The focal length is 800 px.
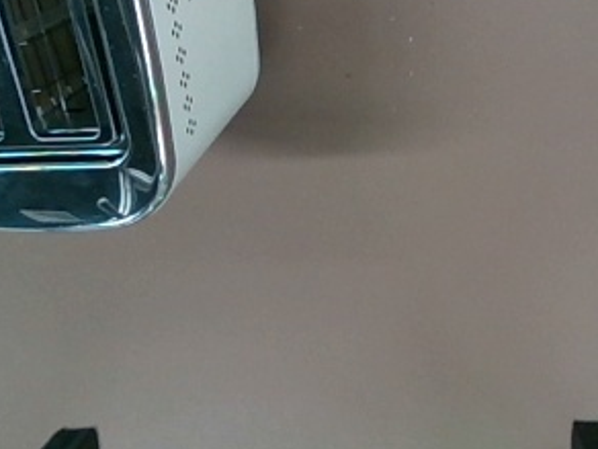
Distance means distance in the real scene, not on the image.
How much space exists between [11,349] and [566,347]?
1.592 feet

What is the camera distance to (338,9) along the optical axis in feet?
1.725

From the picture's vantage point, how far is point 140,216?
0.429m

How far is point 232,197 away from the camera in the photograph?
0.622m

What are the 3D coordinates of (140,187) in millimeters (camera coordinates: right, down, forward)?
(-80, -20, 417)

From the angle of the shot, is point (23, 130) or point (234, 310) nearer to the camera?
point (23, 130)

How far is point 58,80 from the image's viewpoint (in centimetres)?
41.0

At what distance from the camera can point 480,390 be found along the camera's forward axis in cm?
66.3

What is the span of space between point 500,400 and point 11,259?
42.6 centimetres

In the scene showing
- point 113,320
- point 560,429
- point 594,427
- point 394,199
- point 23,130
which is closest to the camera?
point 594,427

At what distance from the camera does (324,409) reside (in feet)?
2.332

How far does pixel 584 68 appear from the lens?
507 mm

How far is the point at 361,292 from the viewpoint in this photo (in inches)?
25.19

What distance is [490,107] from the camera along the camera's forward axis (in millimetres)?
536

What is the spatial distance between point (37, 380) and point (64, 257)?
0.477ft

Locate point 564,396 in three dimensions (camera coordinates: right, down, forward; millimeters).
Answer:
(218, 141, 647)

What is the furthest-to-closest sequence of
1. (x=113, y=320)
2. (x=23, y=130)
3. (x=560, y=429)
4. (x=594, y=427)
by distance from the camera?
(x=113, y=320) → (x=560, y=429) → (x=23, y=130) → (x=594, y=427)

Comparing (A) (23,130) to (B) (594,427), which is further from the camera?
(A) (23,130)

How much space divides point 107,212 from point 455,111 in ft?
0.816

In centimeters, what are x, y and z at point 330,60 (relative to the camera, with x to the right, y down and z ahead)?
(2.3, -11.4, 54.6)

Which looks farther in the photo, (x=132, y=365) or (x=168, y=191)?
(x=132, y=365)

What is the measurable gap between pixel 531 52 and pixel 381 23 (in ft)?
0.336

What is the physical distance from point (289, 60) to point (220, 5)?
0.105m
